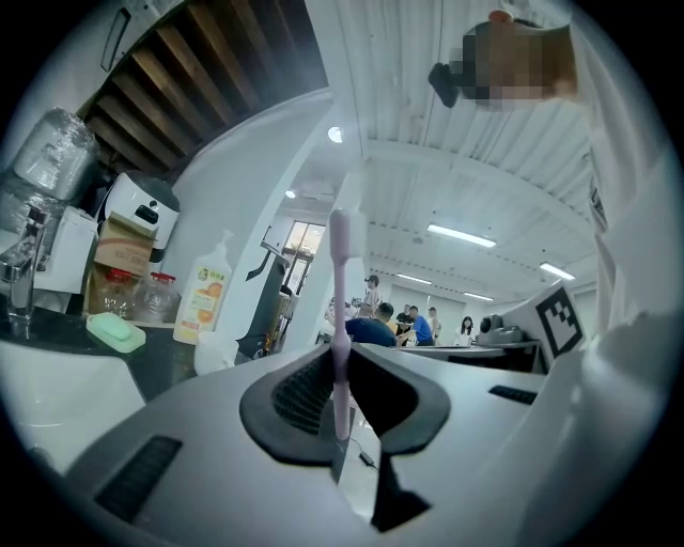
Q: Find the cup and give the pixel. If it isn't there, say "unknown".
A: (215, 350)
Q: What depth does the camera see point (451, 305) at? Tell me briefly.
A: It's about 11.4 ft away.
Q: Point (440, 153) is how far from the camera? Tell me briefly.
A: 4.4 ft from the camera.
